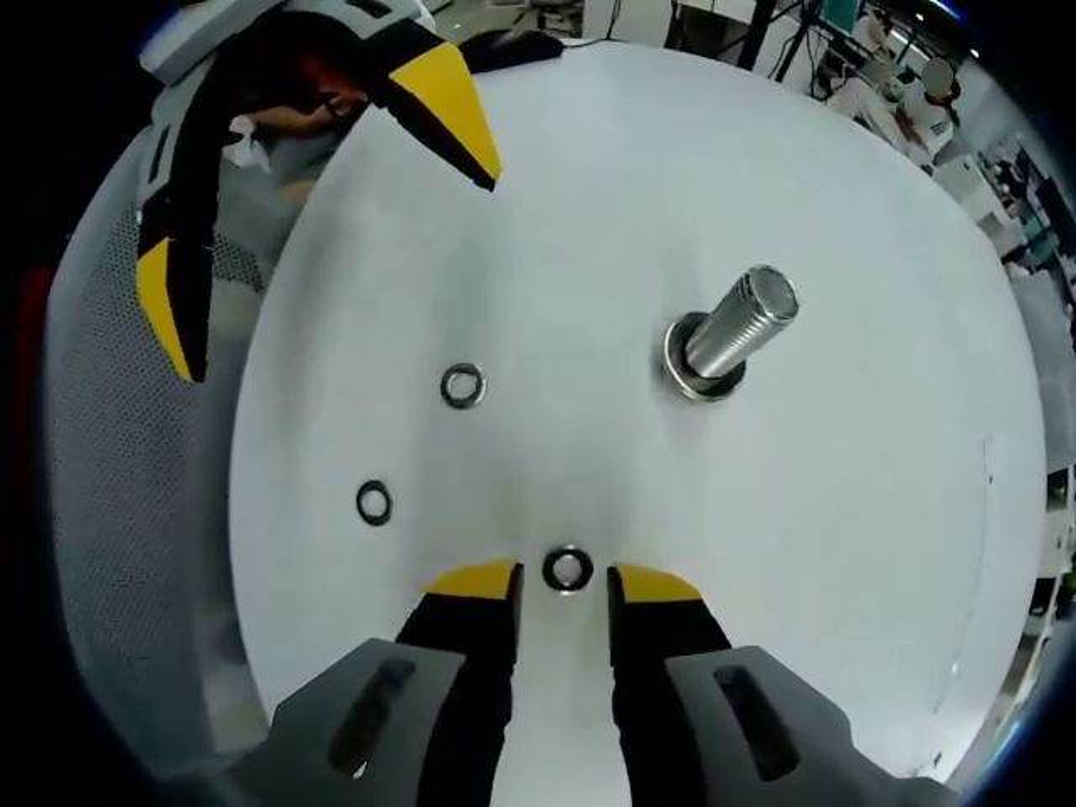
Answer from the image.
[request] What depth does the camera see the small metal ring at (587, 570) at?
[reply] Roughly 12.6 cm
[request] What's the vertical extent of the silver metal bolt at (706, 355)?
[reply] Roughly 6.6 cm
